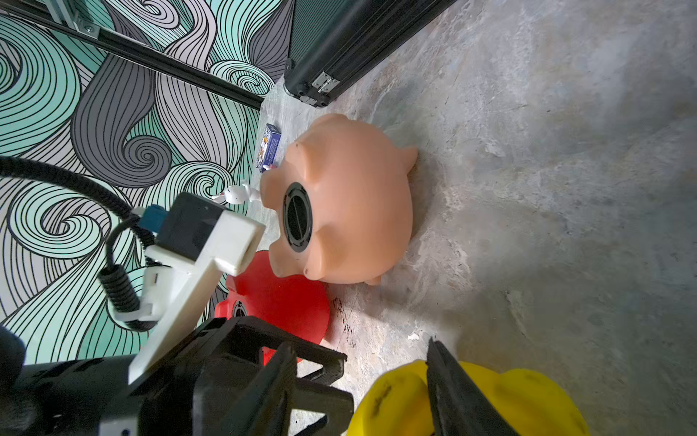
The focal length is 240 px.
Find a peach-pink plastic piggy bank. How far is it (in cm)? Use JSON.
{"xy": [337, 194], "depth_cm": 14.1}
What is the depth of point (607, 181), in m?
0.115
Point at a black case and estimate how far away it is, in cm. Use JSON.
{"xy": [345, 33], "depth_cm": 23.2}
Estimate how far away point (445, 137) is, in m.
0.190
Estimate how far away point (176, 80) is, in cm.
64.1
